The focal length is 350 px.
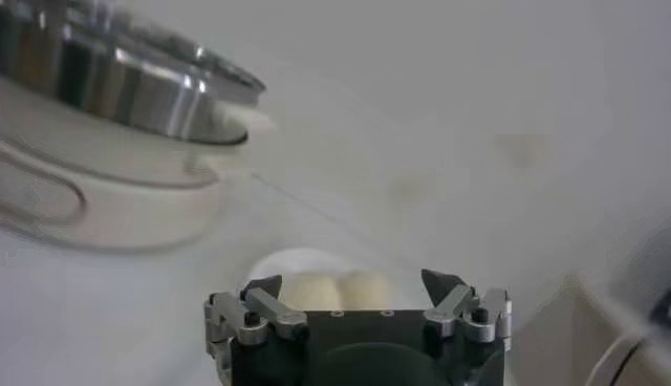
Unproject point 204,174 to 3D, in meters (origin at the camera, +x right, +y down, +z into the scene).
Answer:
(-0.154, -0.026, 0.397)

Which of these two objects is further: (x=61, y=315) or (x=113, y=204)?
(x=113, y=204)

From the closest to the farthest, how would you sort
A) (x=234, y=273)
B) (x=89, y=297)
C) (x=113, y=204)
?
(x=89, y=297)
(x=113, y=204)
(x=234, y=273)

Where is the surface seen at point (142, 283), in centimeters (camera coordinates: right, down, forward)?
(-21.1, 9.2, 36.8)

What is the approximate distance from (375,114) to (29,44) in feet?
1.764

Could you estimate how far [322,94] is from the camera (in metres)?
0.723

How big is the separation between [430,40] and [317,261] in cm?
46.7

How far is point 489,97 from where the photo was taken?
2.172ft

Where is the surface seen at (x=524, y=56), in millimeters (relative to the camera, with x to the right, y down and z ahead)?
(342, -260, 637)

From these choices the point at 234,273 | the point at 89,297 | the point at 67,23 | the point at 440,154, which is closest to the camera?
the point at 67,23

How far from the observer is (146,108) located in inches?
12.80

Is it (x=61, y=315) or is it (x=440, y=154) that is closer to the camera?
(x=61, y=315)

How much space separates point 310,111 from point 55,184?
1.584 ft

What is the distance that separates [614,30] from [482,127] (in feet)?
0.872

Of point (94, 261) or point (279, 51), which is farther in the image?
point (279, 51)

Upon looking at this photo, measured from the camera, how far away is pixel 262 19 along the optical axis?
720 mm

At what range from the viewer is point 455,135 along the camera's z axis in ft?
2.255

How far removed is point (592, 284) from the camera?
2.286 feet

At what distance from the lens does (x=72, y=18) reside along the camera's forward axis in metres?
0.295

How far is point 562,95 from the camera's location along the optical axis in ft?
2.097

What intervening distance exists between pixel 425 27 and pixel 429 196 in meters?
0.329

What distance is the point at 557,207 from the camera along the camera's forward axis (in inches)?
26.77

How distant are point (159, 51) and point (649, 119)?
78.6 centimetres
